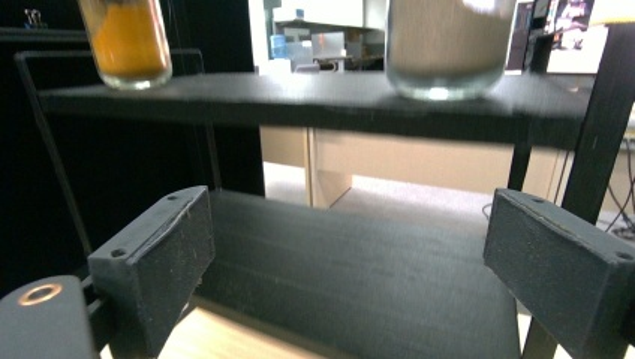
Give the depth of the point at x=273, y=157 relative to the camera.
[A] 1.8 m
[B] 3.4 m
[A]
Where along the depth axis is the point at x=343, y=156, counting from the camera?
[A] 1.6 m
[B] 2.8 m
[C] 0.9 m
[A]
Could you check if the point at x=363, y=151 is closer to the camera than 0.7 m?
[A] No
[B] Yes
[A]
